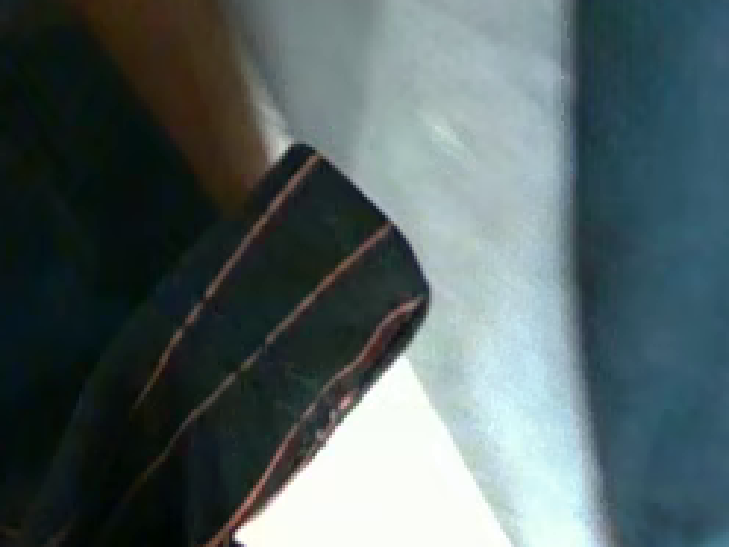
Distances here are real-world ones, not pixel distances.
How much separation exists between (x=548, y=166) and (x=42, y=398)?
0.305 feet

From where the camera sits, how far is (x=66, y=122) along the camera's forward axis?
14.4 cm

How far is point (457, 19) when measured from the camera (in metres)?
0.139

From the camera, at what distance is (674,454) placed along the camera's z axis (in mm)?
172

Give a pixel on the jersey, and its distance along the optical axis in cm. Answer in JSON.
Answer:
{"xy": [254, 369], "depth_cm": 10.2}

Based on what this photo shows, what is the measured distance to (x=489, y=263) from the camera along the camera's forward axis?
16.4 cm

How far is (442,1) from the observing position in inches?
5.41

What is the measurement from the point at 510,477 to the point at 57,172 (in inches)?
4.25

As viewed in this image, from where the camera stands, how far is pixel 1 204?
0.484 feet

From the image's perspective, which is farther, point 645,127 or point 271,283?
point 645,127

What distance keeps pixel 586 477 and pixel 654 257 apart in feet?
0.212

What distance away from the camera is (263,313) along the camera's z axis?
0.336ft

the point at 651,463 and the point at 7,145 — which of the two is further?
the point at 651,463

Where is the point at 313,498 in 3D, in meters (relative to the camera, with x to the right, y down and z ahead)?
(-0.012, 0.049, 0.210)

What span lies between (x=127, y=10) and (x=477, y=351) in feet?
0.274

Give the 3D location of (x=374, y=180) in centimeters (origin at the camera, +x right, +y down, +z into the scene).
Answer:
(0.1, -1.4, 15.1)

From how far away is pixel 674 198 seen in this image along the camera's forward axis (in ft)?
0.478

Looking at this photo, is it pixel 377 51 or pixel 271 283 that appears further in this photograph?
pixel 377 51
